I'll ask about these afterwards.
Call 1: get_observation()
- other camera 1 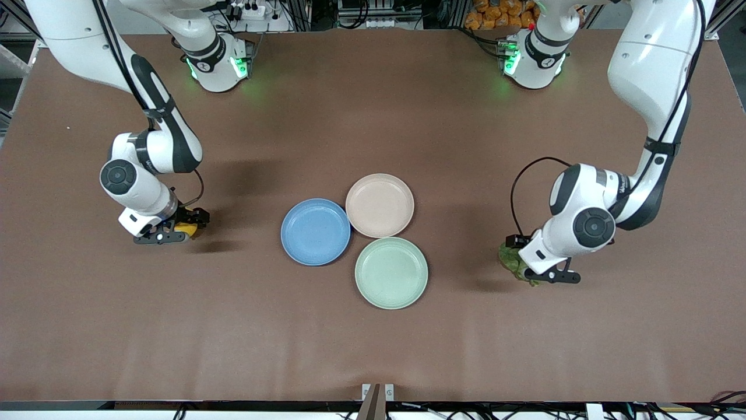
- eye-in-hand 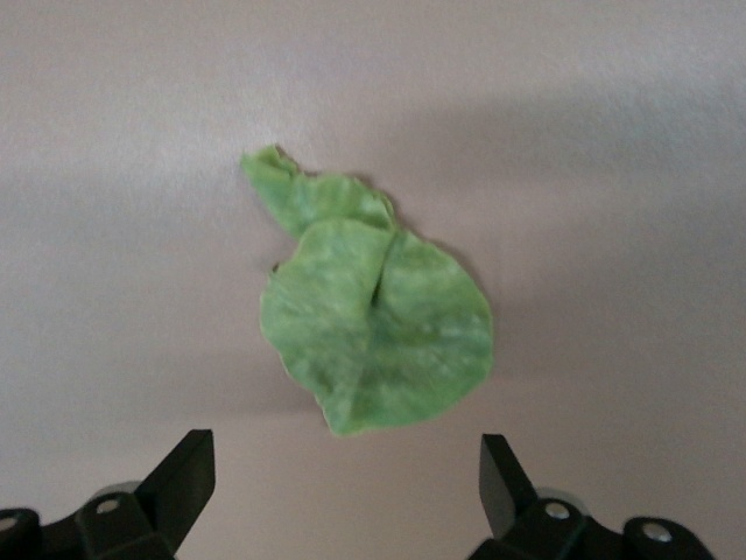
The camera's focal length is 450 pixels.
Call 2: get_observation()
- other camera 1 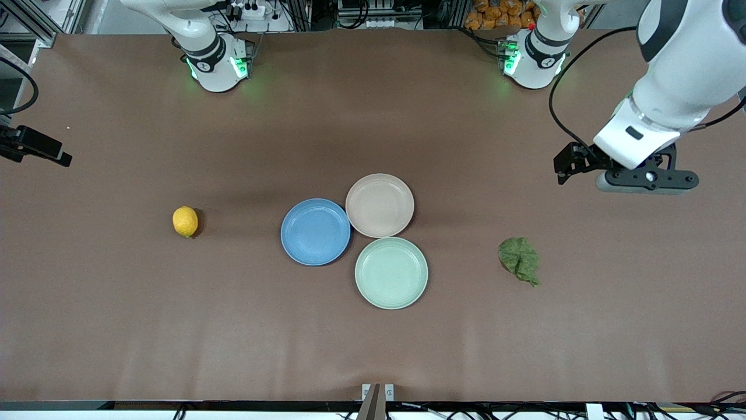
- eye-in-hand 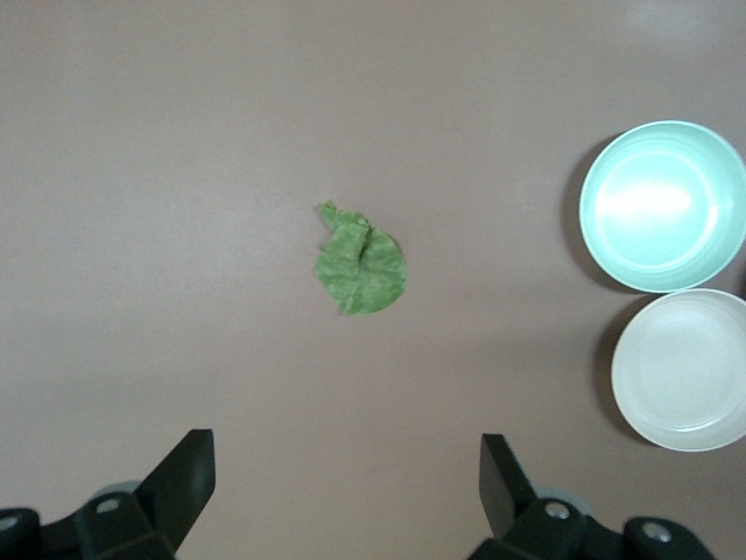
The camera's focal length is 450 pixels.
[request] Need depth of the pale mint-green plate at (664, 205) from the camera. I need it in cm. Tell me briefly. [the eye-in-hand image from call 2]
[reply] The pale mint-green plate at (664, 205) sits about 53.9cm away.
